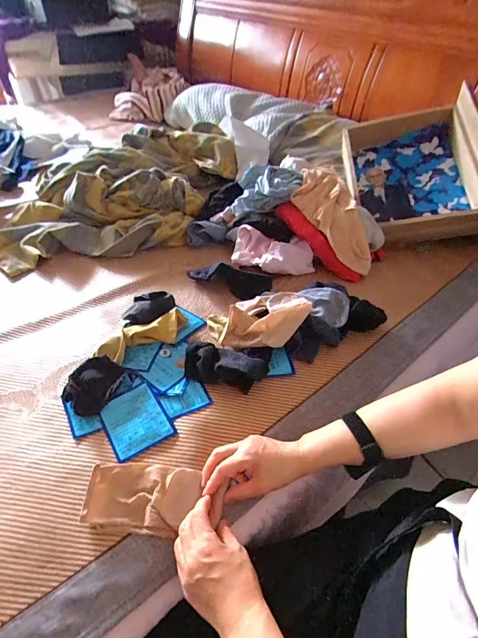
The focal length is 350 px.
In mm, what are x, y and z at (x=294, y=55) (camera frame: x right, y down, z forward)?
(244, -1124, 1627)

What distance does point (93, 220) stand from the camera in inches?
35.62

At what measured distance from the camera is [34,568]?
38.3 cm

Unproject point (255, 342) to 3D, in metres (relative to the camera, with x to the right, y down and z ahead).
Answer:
(0.028, 0.043, 0.582)

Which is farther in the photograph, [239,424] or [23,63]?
[23,63]

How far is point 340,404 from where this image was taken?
561 millimetres

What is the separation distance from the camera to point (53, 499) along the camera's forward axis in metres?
0.44

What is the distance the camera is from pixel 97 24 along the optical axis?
1763mm

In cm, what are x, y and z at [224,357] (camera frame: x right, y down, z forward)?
(-2.4, 6.7, 57.7)

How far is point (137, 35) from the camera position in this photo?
179.4cm

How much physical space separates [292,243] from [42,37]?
1.67 m

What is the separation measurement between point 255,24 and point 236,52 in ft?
0.93

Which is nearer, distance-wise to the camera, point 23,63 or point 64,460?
point 64,460

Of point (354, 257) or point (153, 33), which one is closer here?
point (354, 257)

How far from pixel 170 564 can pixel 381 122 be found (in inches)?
43.63

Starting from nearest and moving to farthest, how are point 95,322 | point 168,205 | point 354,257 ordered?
point 95,322, point 354,257, point 168,205

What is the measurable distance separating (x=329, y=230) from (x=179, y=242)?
0.35 meters

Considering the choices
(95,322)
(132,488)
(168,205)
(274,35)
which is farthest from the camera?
(274,35)

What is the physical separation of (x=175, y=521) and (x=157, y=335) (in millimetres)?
302

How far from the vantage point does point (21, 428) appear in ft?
1.66

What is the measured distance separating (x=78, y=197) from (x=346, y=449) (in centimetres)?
81.3

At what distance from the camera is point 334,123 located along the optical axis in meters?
1.18

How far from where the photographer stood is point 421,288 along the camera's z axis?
0.81 metres
